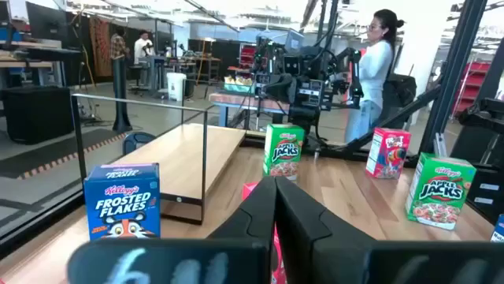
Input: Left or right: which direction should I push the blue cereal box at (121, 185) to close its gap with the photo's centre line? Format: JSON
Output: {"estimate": "right"}
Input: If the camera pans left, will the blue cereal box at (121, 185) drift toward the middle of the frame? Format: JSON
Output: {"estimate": "yes"}
